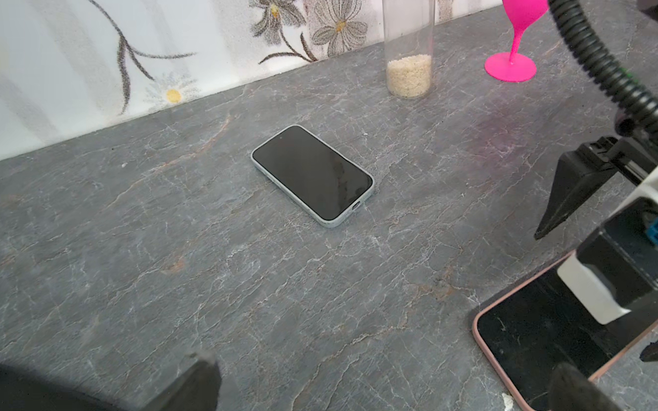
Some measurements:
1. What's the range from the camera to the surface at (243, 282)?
Looking through the camera, the surface at (243, 282) is about 12.8 inches away.
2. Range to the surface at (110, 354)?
Looking through the camera, the surface at (110, 354) is about 12.3 inches away.
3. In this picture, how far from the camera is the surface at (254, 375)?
The z-distance from the camera to the surface at (254, 375) is 10.8 inches.
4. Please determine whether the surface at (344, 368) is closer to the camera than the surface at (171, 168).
yes
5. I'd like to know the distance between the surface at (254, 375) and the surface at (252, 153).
distance from the surface at (254, 375) to the surface at (252, 153) is roughly 9.1 inches
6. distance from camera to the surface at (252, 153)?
The distance between the camera and the surface at (252, 153) comes out to 16.3 inches.
